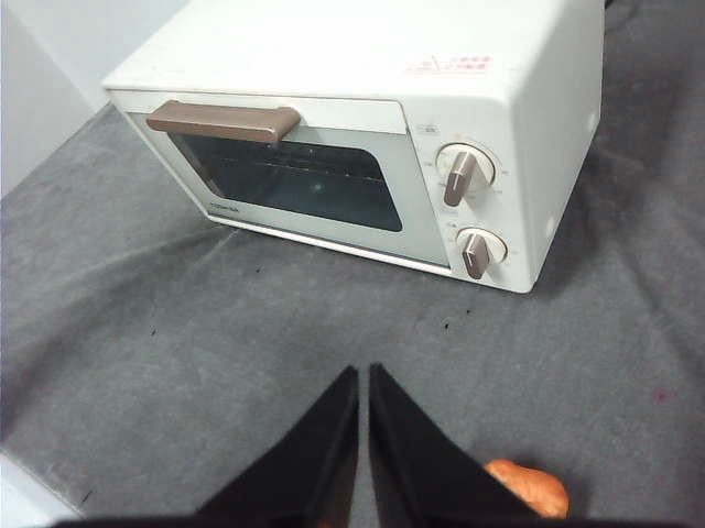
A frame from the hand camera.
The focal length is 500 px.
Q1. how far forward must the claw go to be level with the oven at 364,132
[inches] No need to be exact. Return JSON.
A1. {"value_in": 9}

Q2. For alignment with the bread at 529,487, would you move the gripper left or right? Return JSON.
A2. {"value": "right"}

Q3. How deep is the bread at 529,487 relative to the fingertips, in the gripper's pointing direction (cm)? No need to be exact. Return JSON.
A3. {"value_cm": 12}

